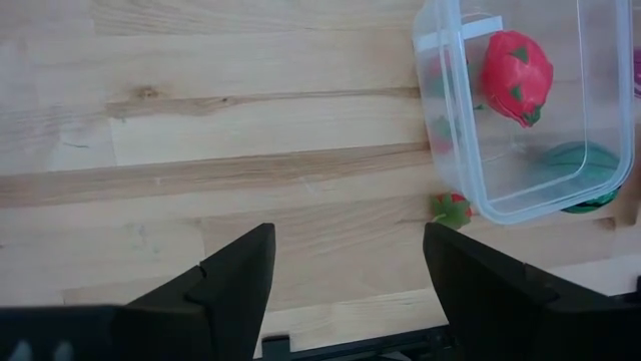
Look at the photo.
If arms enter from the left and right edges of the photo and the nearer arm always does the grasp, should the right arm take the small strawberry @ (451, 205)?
yes
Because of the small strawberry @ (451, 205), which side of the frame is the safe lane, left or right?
left
